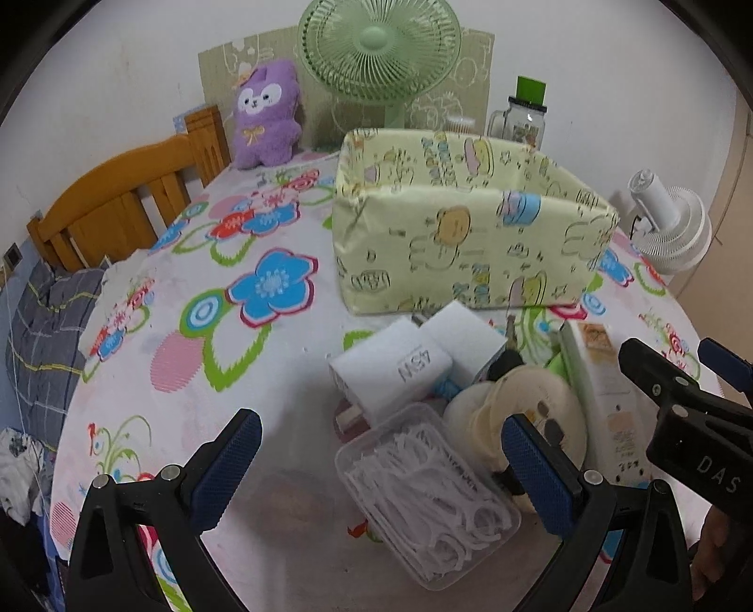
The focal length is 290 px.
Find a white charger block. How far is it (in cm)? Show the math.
Position in the image: (471, 342)
Edges: (430, 318), (488, 368)
Size in the image = sqrt((488 - 430)^2 + (368 - 318)^2) = 77 px
Real size: about 4.7 cm
Depth = focal length * real size / size in the image = 290 * 4.7 / 77 = 17.7 cm
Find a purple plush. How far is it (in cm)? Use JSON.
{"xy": [268, 130], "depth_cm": 39.0}
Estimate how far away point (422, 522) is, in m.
0.112
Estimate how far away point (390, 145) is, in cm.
23.6
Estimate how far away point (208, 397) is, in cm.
17.0
